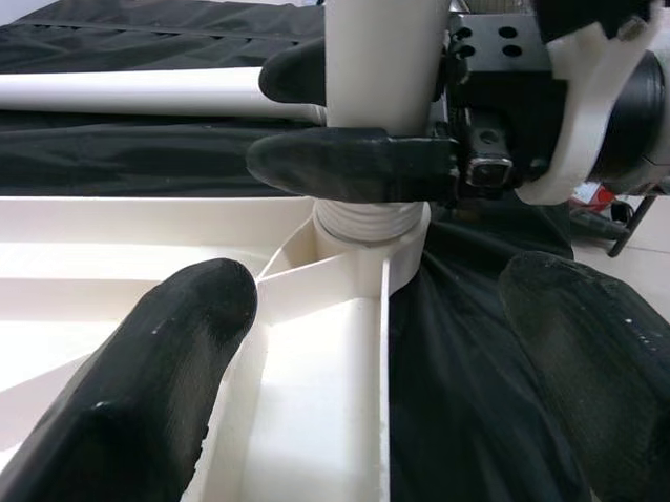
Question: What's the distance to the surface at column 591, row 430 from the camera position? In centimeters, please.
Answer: 6.9 cm

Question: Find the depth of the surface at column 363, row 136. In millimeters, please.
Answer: 141 mm

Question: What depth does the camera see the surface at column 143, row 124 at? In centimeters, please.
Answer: 30.8 cm

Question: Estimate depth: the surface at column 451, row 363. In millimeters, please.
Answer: 170 mm

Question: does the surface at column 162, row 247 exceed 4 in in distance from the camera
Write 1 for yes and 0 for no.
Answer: 1

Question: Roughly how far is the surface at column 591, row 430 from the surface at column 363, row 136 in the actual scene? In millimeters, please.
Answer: 104 mm

